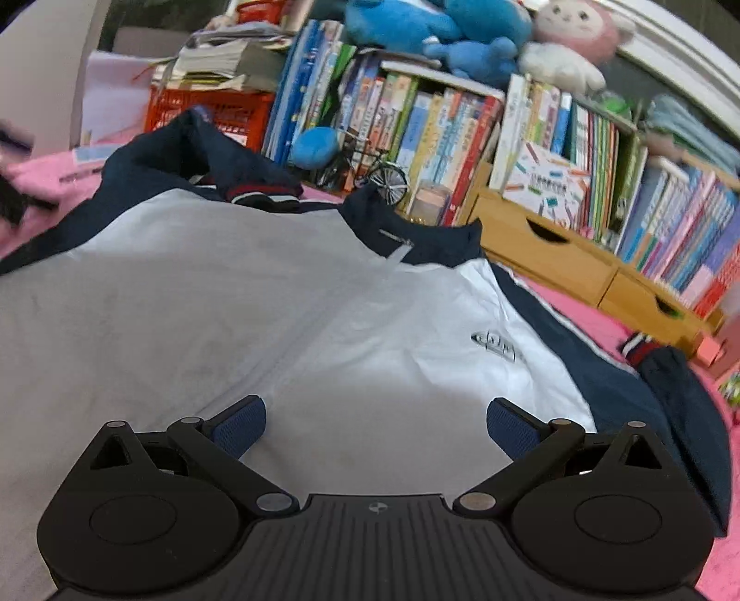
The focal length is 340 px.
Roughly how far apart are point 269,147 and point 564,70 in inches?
20.09

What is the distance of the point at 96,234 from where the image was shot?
0.20 metres

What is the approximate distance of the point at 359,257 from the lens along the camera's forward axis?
1.032ft

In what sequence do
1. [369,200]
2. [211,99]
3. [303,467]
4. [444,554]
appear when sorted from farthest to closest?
1. [211,99]
2. [369,200]
3. [303,467]
4. [444,554]

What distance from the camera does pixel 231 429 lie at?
9.7cm

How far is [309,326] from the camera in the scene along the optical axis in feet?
0.65

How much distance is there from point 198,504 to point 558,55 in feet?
2.14

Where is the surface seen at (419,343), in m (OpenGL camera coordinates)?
(0.026, -0.017, -0.218)

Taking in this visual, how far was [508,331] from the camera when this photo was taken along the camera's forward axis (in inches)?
10.63

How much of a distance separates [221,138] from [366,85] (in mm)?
269

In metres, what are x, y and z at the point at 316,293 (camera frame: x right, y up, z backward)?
(-0.040, 0.016, -0.227)

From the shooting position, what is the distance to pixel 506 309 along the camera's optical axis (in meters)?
0.30

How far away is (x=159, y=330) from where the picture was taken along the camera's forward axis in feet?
0.50

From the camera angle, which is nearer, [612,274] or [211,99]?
[612,274]

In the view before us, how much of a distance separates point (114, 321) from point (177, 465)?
120mm

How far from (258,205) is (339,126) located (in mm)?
266

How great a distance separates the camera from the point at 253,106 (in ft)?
1.60

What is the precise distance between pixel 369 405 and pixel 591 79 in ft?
1.94

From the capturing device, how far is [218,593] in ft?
0.10

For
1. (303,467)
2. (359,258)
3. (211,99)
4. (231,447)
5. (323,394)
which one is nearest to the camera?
(231,447)

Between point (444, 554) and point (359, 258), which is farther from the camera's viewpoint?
point (359, 258)

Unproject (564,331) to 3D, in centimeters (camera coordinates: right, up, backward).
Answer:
(18.6, -1.4, -30.9)

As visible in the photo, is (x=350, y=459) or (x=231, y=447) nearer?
(x=231, y=447)
